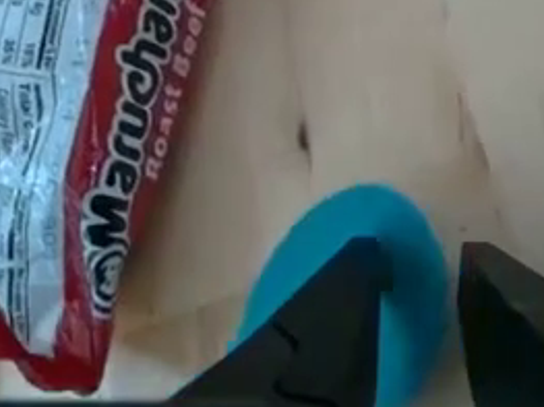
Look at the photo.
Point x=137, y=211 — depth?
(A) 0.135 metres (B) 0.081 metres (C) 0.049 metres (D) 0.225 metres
A

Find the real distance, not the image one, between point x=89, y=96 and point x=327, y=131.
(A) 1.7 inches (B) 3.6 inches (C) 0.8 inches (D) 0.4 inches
A

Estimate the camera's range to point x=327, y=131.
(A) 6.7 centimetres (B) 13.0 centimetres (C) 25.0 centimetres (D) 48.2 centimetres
B

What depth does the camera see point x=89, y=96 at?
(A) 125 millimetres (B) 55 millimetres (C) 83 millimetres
A

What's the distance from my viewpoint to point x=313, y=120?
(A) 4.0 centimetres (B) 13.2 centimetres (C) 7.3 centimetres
B

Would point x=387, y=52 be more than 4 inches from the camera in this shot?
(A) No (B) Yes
B

